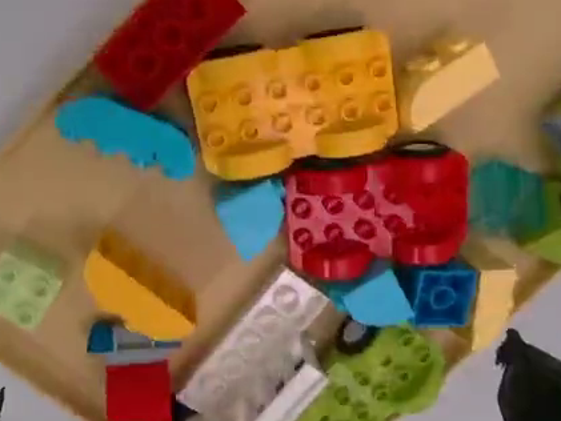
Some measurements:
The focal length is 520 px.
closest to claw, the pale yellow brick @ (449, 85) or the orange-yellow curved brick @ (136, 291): the orange-yellow curved brick
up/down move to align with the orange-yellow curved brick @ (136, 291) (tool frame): 8.0 cm down
